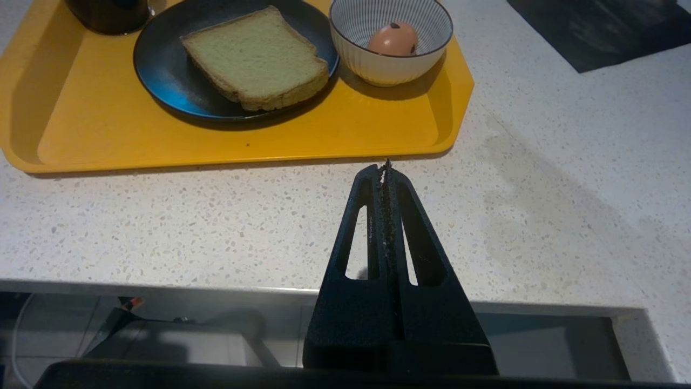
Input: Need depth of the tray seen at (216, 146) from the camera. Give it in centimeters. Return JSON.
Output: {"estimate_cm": 31}
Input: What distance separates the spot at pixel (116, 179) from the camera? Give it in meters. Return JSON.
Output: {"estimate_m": 0.29}
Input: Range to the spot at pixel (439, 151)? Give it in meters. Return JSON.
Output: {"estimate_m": 0.32}
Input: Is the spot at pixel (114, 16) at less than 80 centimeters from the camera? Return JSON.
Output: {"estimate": true}
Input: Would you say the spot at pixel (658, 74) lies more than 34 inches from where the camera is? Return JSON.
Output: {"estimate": false}
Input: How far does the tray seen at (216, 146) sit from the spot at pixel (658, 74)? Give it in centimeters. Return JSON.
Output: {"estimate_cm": 52}
